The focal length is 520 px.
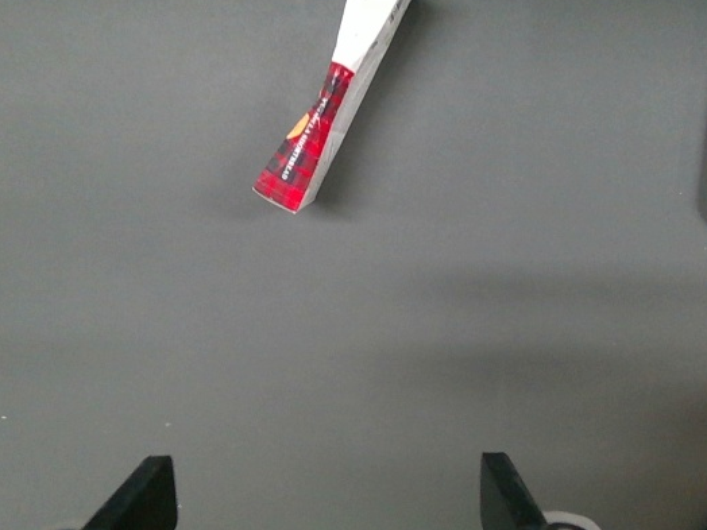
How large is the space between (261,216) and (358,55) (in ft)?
0.67

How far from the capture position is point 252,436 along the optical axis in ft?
1.96

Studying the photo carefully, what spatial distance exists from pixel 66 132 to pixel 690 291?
2.127 ft

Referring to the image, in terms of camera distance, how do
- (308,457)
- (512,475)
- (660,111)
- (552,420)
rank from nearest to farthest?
(512,475) < (660,111) < (552,420) < (308,457)

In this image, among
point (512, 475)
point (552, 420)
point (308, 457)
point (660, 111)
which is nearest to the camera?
point (512, 475)

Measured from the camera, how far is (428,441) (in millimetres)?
573

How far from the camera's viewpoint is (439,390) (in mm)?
559

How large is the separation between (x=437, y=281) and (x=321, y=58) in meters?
0.24

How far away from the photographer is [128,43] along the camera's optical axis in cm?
52.2

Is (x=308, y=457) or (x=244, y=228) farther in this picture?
(x=308, y=457)

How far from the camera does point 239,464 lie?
609 mm

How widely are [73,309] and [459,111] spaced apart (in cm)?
46.8

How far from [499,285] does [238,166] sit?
0.951 feet

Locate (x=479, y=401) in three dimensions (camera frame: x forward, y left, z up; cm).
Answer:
(55.6, -13.6, -14.7)

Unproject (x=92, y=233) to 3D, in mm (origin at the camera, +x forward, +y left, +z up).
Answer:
(569, 281, 33)

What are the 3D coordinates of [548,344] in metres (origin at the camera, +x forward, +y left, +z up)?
(0.533, -0.202, -0.083)

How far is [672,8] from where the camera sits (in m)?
0.46

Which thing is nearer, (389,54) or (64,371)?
(389,54)

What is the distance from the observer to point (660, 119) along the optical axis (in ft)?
1.57

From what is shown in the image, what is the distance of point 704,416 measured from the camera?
52.9 cm

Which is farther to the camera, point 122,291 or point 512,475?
point 122,291

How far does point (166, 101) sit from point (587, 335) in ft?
1.59

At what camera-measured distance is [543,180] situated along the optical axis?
1.644ft
